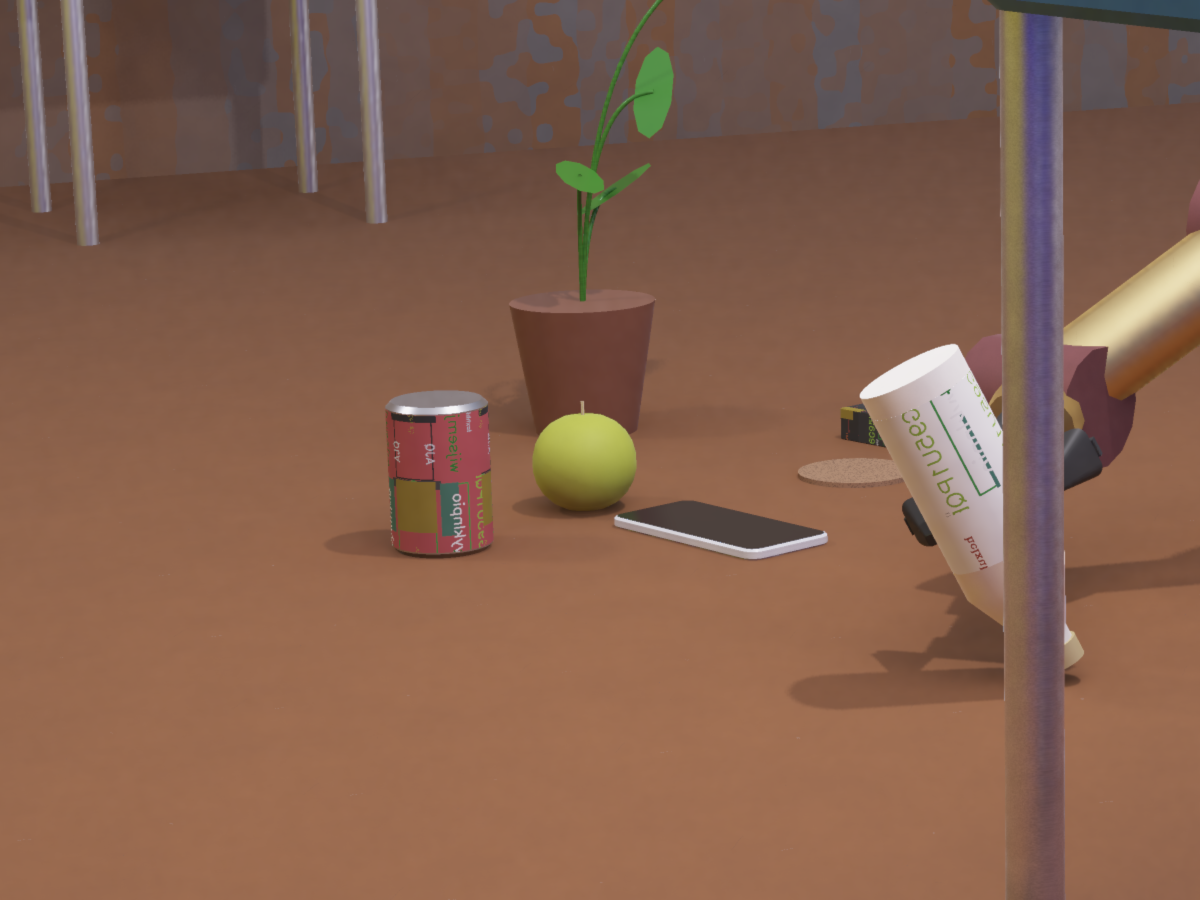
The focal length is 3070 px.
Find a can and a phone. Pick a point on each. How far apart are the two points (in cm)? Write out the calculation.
Can: at (439, 474), depth ≈ 218.6 cm
Phone: at (721, 530), depth ≈ 222.2 cm
Difference across the image ≈ 20.6 cm
Depth difference = 222.2 - 218.6 = 3.6 cm
Distance = √(difference across the image² + depth difference²) = √(20.6² + 3.6²) = 20.9 cm
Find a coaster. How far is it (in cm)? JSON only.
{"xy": [851, 473], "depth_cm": 241.4}
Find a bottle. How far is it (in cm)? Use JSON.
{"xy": [951, 468], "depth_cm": 179.2}
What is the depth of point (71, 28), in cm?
384.5
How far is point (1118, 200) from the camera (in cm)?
399.2
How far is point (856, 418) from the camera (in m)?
2.546
